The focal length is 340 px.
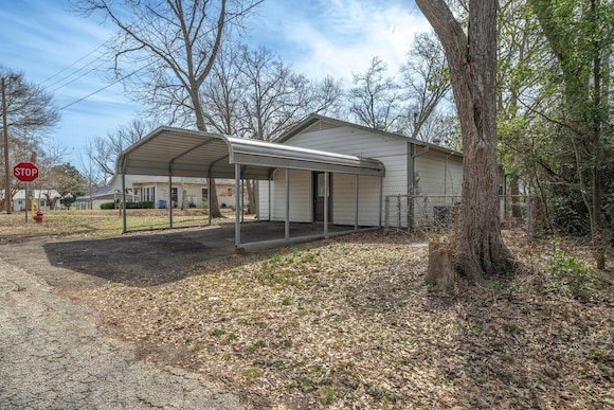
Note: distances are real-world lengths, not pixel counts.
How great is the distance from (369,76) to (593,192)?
24.3 meters

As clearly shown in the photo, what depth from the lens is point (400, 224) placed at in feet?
37.7

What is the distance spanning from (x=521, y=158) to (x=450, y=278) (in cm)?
440

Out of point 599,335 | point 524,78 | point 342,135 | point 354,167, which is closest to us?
point 599,335

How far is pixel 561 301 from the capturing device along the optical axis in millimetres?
4156

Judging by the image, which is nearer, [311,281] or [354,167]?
[311,281]

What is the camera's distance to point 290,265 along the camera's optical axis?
637 cm

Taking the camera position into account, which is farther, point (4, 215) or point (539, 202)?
point (4, 215)

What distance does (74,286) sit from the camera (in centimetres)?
534

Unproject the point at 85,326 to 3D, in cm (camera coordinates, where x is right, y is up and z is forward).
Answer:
(-247, -136, 379)

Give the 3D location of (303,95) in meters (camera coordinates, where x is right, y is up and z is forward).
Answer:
(-0.27, 7.93, 24.83)

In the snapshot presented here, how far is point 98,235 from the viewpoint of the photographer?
11094 millimetres

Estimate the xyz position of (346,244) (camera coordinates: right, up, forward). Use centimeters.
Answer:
(103, -102, 875)

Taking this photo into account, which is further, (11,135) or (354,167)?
(11,135)

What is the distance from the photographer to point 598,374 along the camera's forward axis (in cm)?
293

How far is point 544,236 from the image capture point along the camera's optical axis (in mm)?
8033

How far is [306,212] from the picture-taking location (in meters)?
14.1

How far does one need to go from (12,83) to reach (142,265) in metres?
24.0

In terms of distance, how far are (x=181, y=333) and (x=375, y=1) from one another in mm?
8085

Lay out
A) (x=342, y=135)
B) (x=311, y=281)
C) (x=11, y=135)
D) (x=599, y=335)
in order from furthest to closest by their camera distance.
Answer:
(x=11, y=135) → (x=342, y=135) → (x=311, y=281) → (x=599, y=335)

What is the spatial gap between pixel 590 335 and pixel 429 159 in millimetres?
9772

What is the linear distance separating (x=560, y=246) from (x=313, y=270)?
5347 mm

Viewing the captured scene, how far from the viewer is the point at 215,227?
13857 millimetres
